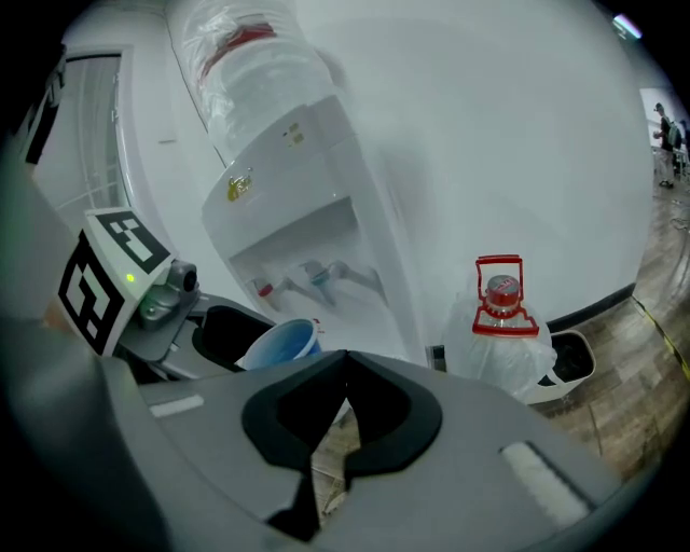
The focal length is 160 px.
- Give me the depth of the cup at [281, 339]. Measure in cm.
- 15.8 cm
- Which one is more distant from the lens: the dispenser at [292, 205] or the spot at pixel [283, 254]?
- The spot at pixel [283, 254]
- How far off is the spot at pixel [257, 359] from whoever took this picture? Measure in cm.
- 13.3 cm
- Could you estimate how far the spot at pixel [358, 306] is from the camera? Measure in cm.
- 25.6 cm
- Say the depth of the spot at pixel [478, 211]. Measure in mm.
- 323 mm
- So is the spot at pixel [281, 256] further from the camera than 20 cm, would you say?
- Yes
